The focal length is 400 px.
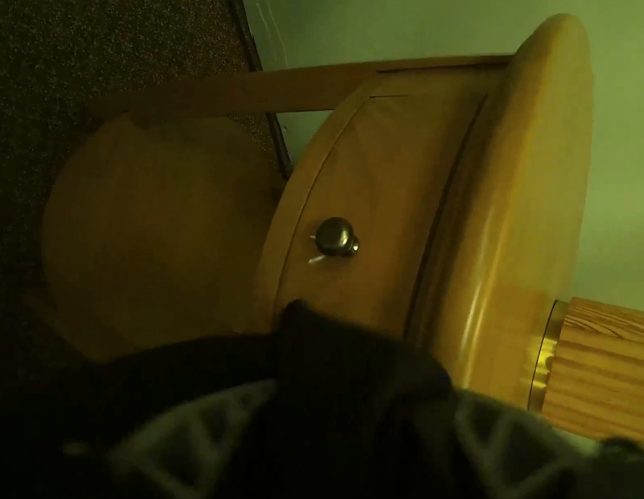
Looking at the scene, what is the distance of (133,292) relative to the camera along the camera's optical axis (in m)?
0.566

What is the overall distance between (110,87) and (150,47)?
0.329 ft

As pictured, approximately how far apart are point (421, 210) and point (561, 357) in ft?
0.712

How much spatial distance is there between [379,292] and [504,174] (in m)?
0.070

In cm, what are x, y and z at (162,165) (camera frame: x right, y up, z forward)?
(-23.0, 12.2, 57.6)

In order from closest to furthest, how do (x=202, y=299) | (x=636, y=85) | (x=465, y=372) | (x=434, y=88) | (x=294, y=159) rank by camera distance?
(x=465, y=372), (x=434, y=88), (x=636, y=85), (x=202, y=299), (x=294, y=159)

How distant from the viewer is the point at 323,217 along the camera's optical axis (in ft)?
0.663

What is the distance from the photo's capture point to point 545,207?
0.197m

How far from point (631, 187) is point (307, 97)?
1.650ft

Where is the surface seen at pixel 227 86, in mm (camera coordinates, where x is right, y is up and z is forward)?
(-92, 158, 386)

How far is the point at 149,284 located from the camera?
1.908 ft

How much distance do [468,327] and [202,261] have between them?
1.870 feet

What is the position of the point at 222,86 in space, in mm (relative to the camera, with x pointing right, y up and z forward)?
(-98, 160, 391)

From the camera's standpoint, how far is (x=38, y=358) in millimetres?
577

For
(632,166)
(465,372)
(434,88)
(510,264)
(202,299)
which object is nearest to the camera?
(465,372)

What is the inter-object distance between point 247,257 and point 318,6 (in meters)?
0.453

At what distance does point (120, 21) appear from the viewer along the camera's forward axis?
0.592 meters

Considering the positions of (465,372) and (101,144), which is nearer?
(465,372)

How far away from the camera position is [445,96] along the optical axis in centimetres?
21.2

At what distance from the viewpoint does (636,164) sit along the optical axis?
19.60 inches

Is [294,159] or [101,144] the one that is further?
[294,159]

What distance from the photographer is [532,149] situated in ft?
0.500
